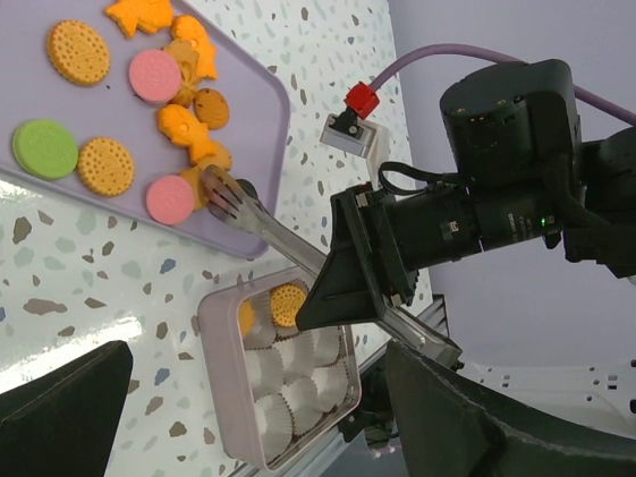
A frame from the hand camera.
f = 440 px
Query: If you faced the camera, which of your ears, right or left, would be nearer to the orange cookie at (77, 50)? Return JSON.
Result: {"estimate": "right"}
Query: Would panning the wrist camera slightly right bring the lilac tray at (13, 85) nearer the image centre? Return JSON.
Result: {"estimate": "no"}
